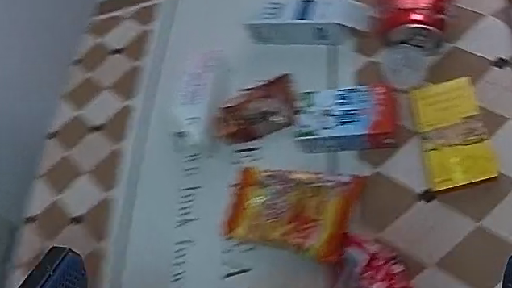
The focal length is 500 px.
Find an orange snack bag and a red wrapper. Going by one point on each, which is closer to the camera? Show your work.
Orange snack bag: pixel (292, 214), depth: about 42.6 cm
Red wrapper: pixel (373, 268), depth: about 35.8 cm
Depths: 35.8 < 42.6
Closer: red wrapper
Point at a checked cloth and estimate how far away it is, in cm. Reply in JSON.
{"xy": [459, 270], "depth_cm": 36.5}
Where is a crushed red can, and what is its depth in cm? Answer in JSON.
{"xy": [412, 1], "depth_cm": 44.7}
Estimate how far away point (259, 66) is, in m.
0.544
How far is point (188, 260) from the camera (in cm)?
45.3
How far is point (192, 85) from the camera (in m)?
0.515
